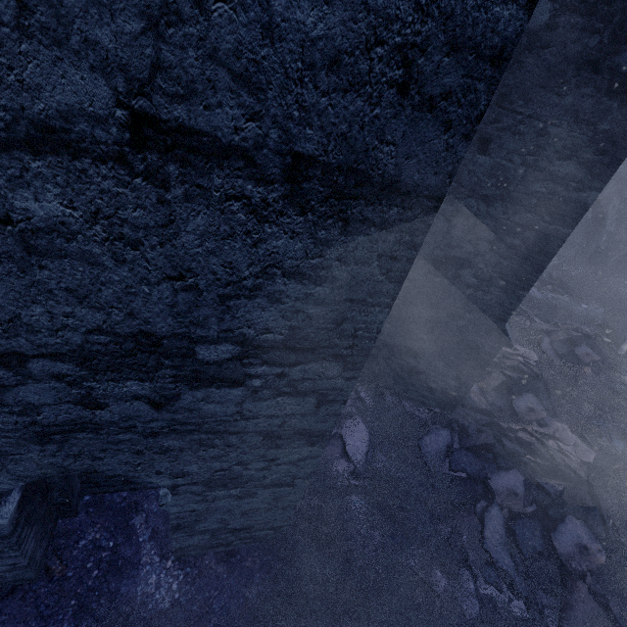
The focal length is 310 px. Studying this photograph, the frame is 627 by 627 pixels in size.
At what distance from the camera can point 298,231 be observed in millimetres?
1341

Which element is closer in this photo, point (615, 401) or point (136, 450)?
point (136, 450)

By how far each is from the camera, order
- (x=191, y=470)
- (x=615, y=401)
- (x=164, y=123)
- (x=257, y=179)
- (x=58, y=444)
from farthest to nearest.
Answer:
(x=615, y=401) > (x=191, y=470) > (x=58, y=444) > (x=257, y=179) > (x=164, y=123)

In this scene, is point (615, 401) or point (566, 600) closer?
point (566, 600)

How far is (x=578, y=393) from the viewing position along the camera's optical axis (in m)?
7.46

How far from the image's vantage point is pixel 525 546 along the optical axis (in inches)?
159

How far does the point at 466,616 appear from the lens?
345 centimetres

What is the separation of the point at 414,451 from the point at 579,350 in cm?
709

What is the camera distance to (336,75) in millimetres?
1028

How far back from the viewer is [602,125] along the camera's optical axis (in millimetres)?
3197

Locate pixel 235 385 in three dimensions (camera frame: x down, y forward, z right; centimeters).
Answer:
(43, 187, -46)

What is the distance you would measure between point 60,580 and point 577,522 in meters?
6.17

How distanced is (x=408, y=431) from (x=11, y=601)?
492 cm

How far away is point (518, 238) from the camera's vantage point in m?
3.98

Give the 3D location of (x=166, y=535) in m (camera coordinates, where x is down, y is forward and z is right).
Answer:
(2.51, 3.55, -1.67)

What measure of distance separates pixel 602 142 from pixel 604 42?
0.87m

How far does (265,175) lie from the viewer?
1.17 m

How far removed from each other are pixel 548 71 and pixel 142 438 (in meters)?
4.93

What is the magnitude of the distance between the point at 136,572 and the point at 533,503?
16.4 feet

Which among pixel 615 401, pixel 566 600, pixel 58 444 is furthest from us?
pixel 615 401

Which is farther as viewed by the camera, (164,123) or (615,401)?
(615,401)

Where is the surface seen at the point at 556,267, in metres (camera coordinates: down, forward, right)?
(-2.26, 15.56, 12.09)

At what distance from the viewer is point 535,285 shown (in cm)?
1325
